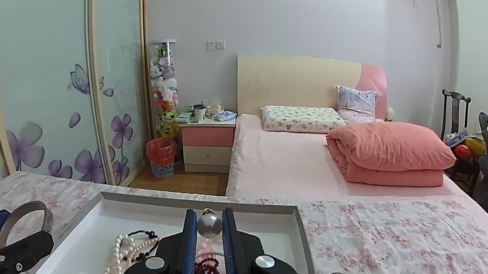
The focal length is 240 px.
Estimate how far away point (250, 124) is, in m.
1.870
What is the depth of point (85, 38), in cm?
125.8
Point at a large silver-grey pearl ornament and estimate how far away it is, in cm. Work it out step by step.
Pixel: (209, 227)
Edges: (202, 236), (216, 214)
Apparent size = √((216 - 202)² + (236 - 214)²) = 26 px
Actual size ≈ 1.3 cm
Depth = focal length × actual size / apparent size = 240 × 1.3 / 26 = 12.0 cm
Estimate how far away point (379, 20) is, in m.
1.613
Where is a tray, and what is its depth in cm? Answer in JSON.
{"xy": [303, 237], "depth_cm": 27.3}
